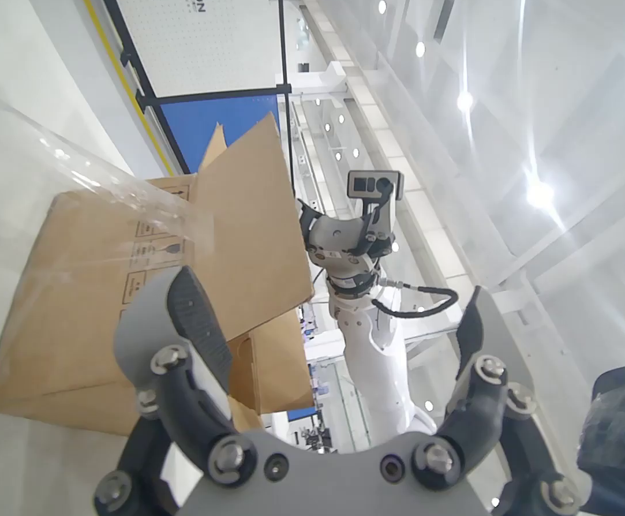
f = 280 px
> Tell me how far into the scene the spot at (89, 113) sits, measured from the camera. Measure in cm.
about 41.6 cm
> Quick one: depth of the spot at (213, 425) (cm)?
about 6.7 cm
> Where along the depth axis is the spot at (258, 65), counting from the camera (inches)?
about 84.3 in
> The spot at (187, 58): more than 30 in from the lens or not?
yep
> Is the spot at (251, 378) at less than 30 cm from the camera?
nope
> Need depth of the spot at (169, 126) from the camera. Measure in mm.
about 2401 mm
